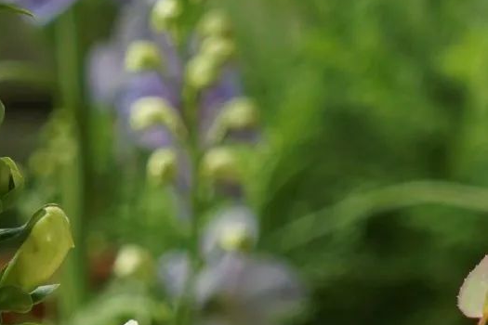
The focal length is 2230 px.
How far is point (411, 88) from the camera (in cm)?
119.4
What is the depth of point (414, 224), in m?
1.147
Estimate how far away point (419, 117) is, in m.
1.171
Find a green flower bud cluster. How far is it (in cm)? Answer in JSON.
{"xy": [197, 61], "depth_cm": 95.4}
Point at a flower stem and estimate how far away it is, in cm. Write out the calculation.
Location: (80, 149)
Opposite edges: (72, 5), (77, 306)
Size in pixels = √((77 − 72)² + (306 − 5)²) = 301 px
Physical size ≈ 13.9 cm
Depth = focal length × physical size ÷ size in pixels = 2230 × 13.9 ÷ 301 = 103.0 cm
